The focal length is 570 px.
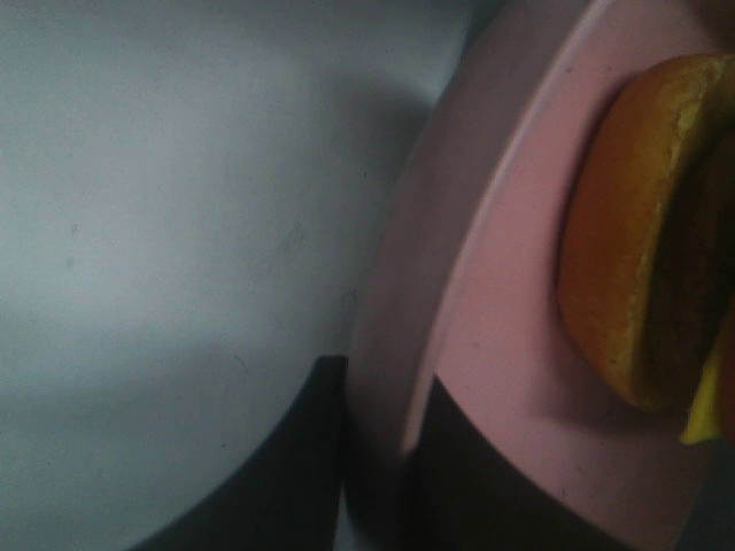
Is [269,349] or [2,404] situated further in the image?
[269,349]

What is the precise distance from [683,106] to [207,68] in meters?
0.14

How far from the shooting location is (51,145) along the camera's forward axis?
0.17 metres

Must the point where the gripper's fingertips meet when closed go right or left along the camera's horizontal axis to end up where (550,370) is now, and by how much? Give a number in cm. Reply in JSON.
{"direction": "right", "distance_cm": 5.1}

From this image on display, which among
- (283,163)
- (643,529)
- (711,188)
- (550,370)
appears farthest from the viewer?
(283,163)

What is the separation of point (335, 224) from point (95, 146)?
0.10 meters

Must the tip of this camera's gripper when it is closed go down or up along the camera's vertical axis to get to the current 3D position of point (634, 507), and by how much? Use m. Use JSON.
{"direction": "down", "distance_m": 0.049}

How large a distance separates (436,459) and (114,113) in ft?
0.49

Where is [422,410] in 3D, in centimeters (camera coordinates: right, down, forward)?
(0.8, 2.3, 8.3)

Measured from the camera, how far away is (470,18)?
0.880 ft

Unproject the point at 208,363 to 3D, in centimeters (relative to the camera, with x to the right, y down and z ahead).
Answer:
(-5.9, 4.1, 21.2)

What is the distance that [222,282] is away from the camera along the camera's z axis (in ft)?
0.69

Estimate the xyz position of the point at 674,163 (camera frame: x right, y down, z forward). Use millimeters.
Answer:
(72, -21, 135)

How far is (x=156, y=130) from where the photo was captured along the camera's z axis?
0.609 feet

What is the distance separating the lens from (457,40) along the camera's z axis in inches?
10.60

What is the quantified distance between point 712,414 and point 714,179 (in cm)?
5.5

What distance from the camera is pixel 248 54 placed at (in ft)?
0.66

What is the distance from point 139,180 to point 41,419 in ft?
0.26

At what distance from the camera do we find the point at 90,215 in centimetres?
17.6

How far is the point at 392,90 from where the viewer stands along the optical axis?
250mm

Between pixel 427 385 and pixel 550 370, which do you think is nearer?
pixel 427 385

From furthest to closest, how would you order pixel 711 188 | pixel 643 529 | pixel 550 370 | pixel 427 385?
pixel 643 529
pixel 550 370
pixel 711 188
pixel 427 385

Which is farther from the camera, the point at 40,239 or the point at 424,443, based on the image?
the point at 40,239

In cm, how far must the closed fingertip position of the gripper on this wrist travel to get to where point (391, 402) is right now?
3.7

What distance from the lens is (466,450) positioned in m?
0.08

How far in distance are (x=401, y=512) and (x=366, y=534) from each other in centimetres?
1.0

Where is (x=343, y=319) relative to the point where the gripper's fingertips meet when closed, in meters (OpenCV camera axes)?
(-0.011, -0.002, 0.132)
